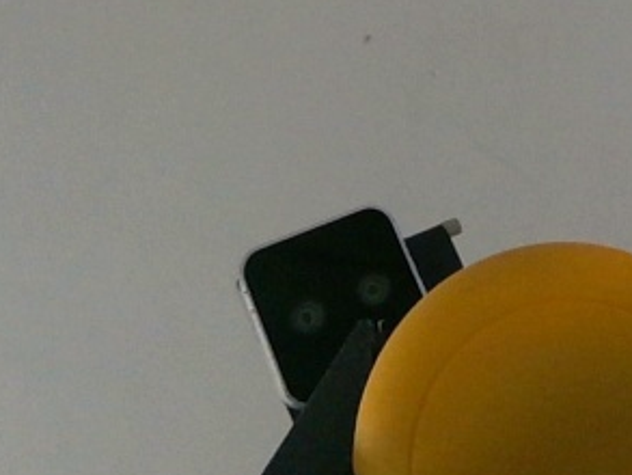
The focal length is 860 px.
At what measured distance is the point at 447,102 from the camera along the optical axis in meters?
0.781

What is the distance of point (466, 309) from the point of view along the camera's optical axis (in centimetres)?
7.5

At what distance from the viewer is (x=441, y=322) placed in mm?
75

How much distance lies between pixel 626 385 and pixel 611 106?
0.749 metres

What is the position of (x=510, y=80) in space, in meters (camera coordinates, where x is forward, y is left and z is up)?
(0.772, -0.179, 0.144)

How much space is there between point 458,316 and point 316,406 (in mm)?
18

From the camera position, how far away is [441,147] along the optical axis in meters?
0.788

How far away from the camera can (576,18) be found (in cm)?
75.7

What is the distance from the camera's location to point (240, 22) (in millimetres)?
794

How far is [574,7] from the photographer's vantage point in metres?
0.755

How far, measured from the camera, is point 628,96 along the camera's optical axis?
0.761 meters

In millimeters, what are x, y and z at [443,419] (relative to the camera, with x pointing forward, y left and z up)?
(72, -11, -15)

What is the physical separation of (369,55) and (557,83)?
176mm

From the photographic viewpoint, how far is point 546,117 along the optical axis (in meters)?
0.772

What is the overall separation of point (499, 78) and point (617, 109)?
4.52 inches

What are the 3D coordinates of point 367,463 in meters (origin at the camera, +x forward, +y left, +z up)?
(0.077, -0.005, -0.019)
